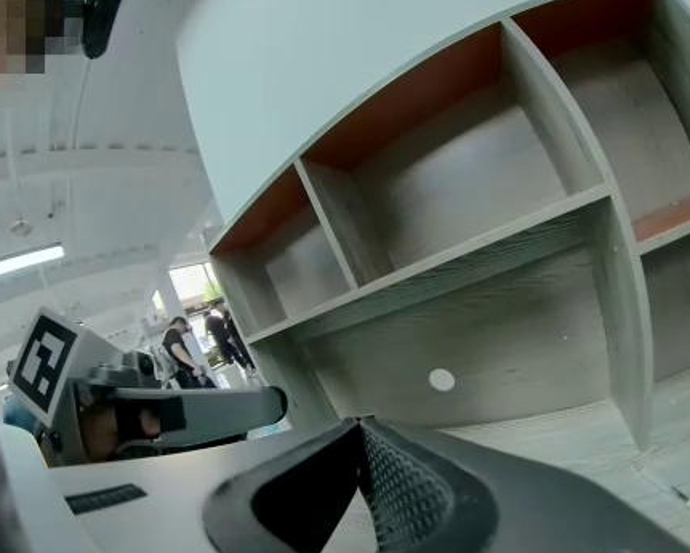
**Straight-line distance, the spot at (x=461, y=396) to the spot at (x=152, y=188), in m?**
Approx. 3.170m

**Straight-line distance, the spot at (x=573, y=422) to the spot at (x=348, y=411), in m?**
Approx. 0.493m

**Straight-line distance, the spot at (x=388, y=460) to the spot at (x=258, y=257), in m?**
Approx. 0.590m

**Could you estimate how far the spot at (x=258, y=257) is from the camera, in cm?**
Approx. 60.3cm

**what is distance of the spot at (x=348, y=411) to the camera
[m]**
Approx. 0.565m

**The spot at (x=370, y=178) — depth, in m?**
Approx. 0.423m

